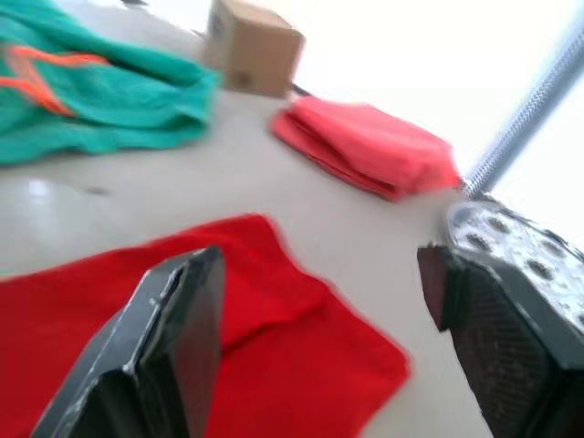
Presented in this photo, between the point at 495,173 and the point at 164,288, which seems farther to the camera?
the point at 495,173

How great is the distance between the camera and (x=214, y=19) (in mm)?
491

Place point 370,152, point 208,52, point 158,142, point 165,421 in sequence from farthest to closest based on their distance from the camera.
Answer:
point 208,52 → point 370,152 → point 158,142 → point 165,421

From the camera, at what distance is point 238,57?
1.502ft

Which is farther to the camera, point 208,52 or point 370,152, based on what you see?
point 208,52

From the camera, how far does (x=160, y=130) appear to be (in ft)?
1.04

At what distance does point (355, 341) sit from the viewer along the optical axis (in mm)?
210

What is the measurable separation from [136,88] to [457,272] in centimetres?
32.5

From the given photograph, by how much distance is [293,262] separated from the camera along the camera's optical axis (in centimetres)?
24.6

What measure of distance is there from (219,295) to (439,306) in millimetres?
54

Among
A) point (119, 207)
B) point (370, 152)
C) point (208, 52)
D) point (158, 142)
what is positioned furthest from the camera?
point (208, 52)

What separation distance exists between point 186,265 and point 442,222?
13.33 inches

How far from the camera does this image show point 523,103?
0.55m

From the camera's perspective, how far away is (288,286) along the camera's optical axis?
228 millimetres

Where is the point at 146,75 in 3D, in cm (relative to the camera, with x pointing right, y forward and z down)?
(-15.6, 37.9, -15.3)

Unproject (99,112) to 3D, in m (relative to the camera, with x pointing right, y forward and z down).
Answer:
(-0.154, 0.284, -0.084)

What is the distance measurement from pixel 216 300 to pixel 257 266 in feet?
0.48

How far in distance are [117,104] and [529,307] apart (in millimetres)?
326

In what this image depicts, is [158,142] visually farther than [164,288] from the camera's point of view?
Yes

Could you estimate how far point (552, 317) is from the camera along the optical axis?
0.06m

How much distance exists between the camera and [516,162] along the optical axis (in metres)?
0.57

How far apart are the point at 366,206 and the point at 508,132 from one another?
377mm

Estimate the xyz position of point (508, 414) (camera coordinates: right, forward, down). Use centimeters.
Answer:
(4.0, 6.5, 3.6)
